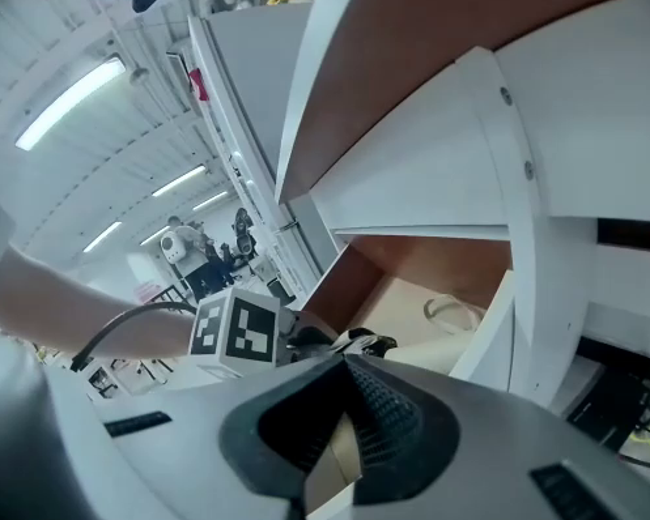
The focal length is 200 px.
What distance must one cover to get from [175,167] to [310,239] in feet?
16.311

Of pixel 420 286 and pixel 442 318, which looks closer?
pixel 442 318

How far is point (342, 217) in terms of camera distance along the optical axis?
27.9 cm

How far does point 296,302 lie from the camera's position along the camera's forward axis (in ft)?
6.657

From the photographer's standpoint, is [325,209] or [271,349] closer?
[271,349]

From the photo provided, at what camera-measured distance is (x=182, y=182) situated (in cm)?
381.3

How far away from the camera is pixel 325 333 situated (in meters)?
0.274

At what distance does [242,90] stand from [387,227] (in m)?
0.600

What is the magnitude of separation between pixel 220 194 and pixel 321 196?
17.933 ft

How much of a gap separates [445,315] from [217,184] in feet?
18.895

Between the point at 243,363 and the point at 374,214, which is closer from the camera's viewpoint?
the point at 243,363

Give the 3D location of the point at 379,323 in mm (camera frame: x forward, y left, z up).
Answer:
(317, -91, -107)

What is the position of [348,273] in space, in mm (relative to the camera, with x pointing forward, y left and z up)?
(369, -44, -26)

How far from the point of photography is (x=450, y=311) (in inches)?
8.61

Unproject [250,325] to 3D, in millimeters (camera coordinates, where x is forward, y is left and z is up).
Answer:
(176, 70, -61)

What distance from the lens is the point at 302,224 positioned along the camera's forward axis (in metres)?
0.562

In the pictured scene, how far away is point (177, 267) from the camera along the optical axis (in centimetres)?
288.5

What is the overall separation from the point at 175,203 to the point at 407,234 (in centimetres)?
572.9

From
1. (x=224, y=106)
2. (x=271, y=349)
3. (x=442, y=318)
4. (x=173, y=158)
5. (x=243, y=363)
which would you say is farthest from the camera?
(x=173, y=158)

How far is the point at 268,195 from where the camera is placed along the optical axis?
518 mm

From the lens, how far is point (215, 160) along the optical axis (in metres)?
4.435

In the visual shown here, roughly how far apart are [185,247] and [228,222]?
215.7 centimetres

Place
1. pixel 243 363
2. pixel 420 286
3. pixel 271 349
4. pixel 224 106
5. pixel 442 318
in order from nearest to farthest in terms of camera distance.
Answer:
pixel 243 363, pixel 271 349, pixel 442 318, pixel 420 286, pixel 224 106
